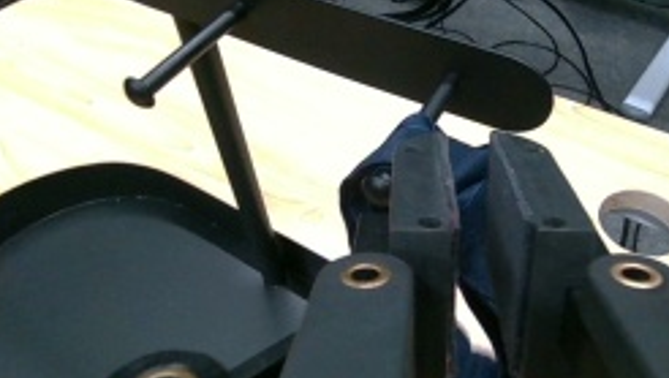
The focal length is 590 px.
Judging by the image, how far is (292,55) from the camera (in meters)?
0.174

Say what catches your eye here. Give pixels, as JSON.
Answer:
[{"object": "dark blue cloth", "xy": [469, 175]}]

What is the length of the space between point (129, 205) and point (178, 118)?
84 mm

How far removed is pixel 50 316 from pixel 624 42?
1541 mm

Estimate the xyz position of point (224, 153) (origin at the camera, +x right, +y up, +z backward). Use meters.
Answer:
(-0.044, 0.015, -0.249)

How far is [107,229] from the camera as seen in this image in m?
0.363

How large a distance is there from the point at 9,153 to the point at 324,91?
0.699ft

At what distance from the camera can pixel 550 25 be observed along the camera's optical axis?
5.112 ft

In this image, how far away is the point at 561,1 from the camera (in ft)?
5.361

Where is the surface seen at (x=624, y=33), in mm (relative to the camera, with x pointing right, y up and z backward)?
(788, 422, -1502)

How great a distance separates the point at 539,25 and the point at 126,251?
4.838 ft

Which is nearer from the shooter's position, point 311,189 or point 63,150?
point 311,189

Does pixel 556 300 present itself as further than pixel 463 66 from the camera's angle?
No

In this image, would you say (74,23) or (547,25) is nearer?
(74,23)

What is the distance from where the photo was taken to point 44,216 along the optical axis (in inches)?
14.68

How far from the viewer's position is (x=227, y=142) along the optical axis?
9.59 inches

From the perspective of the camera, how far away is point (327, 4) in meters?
0.152

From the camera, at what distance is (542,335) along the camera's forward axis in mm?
79
